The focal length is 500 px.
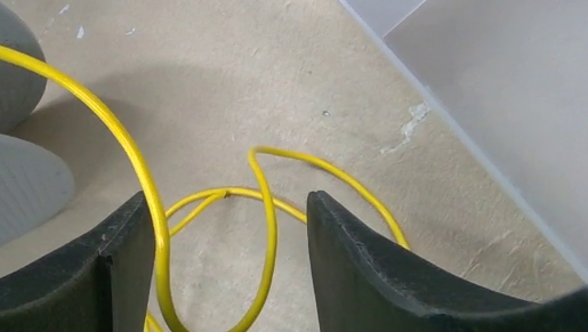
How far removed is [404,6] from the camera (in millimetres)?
180

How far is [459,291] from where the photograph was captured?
0.259ft

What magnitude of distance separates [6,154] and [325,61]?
0.128 m

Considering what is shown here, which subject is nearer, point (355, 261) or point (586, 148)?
point (355, 261)

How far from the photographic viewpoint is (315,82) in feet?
0.683

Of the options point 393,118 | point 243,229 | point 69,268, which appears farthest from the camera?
point 243,229

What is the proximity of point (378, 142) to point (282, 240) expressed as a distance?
2.22 inches

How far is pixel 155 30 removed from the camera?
0.243 m

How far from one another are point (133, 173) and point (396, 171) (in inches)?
5.08

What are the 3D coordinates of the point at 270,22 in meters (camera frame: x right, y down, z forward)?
(-0.011, -0.064, 0.218)

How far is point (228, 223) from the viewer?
22.0 centimetres

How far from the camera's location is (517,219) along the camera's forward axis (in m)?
0.177

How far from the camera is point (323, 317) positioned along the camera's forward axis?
12.0 centimetres

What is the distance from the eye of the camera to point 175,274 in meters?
0.229

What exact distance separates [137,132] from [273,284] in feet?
0.334

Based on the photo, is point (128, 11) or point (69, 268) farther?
point (128, 11)

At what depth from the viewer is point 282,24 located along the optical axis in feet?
0.708

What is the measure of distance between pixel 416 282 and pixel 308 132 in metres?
0.130

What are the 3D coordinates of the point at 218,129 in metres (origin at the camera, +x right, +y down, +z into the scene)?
(-0.035, -0.017, 0.225)

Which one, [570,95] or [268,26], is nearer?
[570,95]

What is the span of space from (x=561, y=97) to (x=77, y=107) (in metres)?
0.225

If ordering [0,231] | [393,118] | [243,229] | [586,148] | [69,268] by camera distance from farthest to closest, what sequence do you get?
[0,231], [243,229], [393,118], [586,148], [69,268]

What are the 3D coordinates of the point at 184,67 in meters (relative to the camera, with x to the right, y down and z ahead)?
(-0.053, -0.048, 0.234)
